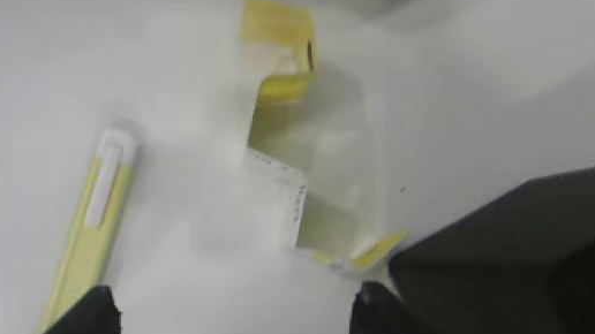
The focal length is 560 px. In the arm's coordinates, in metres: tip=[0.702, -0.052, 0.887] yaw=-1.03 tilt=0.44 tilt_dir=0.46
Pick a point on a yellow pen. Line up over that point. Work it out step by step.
Yellow pen: pixel (97, 221)
Spot straight below the gripper: (216, 251)
Gap right in the picture ≈ -0.044 m
Gap up in the picture ≈ 0.012 m
Picture right, in the arm's axes = (cos(yaw), sin(yaw)) = (cos(-1.03), sin(-1.03)) = (0.515, -0.857)
Picture up, in the arm's axes = (-sin(yaw), cos(yaw)) = (0.857, 0.515)
Move = gap right · picture right + gap up · picture up = -0.044 · (0.515, -0.857) + 0.012 · (0.857, 0.515) = (-0.012, 0.044) m
Goal = tip + move = (0.702, -0.052) + (-0.012, 0.044) = (0.690, -0.008) m
Distance to move = √((-0.012)² + 0.044²) = 0.046 m
Lined up before moving (within 0.02 m)? 0.046 ≥ 0.02, so no
